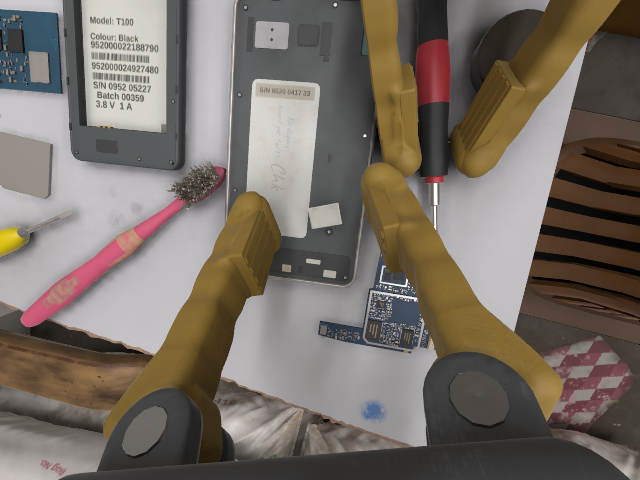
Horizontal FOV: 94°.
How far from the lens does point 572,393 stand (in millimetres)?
875

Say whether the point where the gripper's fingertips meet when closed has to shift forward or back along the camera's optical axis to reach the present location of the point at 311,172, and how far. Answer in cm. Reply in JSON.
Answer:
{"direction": "forward", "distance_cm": 2.7}

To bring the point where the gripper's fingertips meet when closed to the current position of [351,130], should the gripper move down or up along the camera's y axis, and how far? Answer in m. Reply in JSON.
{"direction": "up", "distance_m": 0.042}

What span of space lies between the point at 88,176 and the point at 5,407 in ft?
3.018

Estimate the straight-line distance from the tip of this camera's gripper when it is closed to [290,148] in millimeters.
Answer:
46

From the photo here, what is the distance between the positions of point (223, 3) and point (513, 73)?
0.145 metres

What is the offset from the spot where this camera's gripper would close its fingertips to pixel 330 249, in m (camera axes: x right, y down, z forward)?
(0.007, 0.020, 0.034)

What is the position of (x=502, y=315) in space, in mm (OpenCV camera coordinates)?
(103, 43, 170)

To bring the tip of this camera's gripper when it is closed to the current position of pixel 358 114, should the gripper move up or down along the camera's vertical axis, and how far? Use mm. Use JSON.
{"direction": "up", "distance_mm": 50}

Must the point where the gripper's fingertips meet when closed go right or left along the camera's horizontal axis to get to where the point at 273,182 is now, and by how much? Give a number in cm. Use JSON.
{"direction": "left", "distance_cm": 2.5}

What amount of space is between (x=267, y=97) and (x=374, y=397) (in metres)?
0.187

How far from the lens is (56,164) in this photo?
18.6 centimetres

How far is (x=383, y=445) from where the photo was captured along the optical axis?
0.694 m

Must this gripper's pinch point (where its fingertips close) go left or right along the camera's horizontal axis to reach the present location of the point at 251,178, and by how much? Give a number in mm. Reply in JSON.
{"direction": "left", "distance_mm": 37}

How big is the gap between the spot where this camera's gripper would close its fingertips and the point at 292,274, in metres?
0.054

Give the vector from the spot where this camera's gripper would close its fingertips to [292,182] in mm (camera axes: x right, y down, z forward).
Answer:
(-14, -17, 29)

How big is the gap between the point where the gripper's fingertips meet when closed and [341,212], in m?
0.032

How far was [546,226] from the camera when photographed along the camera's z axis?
597 mm

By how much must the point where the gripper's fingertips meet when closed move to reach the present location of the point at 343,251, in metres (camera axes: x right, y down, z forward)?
(0.014, 0.021, 0.033)

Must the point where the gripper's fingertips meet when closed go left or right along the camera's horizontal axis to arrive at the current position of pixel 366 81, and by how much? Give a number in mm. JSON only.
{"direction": "right", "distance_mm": 24}
